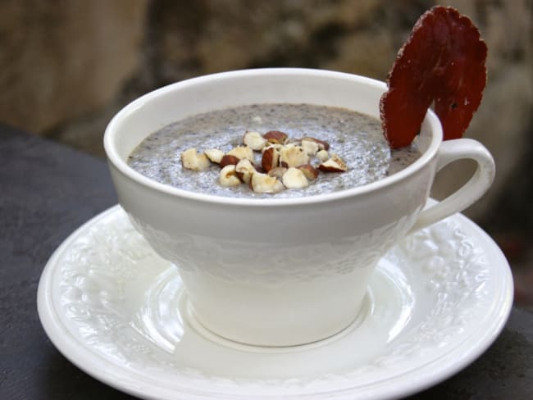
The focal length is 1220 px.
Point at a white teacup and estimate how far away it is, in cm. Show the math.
Location: (281, 236)
Endpoints: (120, 203), (475, 200)
Apparent span = sqrt((475 - 120)^2 + (203 - 200)^2) = 355 px
True span ≈ 10.6 cm
Distance = focal length * true span / apparent span = 1220 * 10.6 / 355 = 36.4 cm
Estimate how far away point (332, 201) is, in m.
0.34
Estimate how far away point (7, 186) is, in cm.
50.3
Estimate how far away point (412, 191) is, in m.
0.36
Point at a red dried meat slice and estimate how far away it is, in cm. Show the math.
Location: (435, 78)
Endpoints: (399, 147), (465, 17)
Apparent span = sqrt((465 - 399)^2 + (147 - 17)^2) = 146 px
True span ≈ 4.6 cm
Distance = focal length * true span / apparent span = 1220 * 4.6 / 146 = 38.4 cm
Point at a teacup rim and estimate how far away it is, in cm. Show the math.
Location: (253, 200)
Endpoints: (103, 143), (438, 148)
Apparent span = sqrt((438 - 103)^2 + (148 - 143)^2) = 335 px
True span ≈ 9.8 cm
Distance = focal length * true span / apparent span = 1220 * 9.8 / 335 = 35.7 cm
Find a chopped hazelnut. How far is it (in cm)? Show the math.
Location: (265, 184)
Endpoints: (250, 180), (284, 188)
Apparent span = sqrt((284 - 250)^2 + (188 - 180)^2) = 35 px
True span ≈ 1.0 cm
Distance = focal length * true span / apparent span = 1220 * 1.0 / 35 = 34.9 cm
